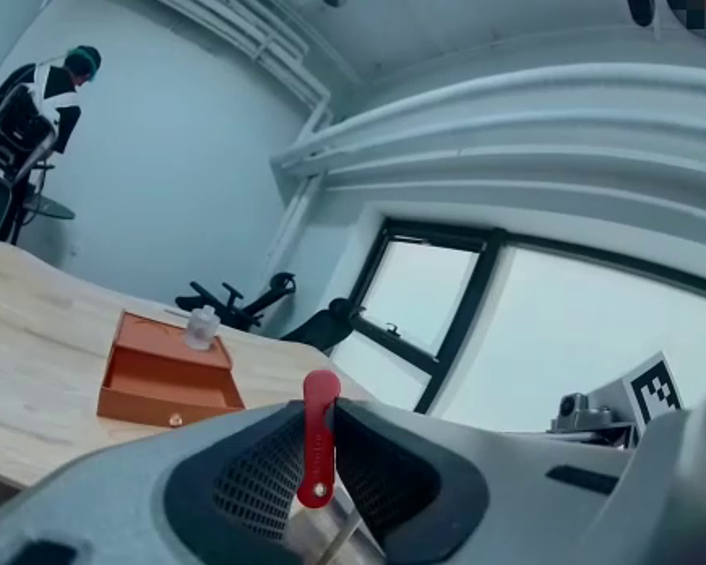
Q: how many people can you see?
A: There is one person in view.
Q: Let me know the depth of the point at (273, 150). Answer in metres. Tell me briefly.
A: Approximately 2.28 m.
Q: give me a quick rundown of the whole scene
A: A gripper with dark, textured fingers is above a light wooden table, with an orange-brown box and a small clear container on it. Behind the table there are dark chairs, dark-framed windows and white pipes along the wall and ceiling. Someone wearing black and white is over on the left.
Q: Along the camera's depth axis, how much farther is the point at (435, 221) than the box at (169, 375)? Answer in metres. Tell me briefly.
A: Something like 1.38 m.
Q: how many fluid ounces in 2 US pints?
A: 32 fluid ounces
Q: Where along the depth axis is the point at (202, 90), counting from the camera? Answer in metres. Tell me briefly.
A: 1.64 m or so.
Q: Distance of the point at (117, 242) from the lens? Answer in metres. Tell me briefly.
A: 1.52 m from the camera.
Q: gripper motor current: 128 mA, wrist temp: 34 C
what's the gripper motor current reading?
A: The gripper motor current is 128 mA.
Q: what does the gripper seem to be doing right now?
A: It seems to be holding a small red tool-like item near an open drawer box, possibly to put it away.
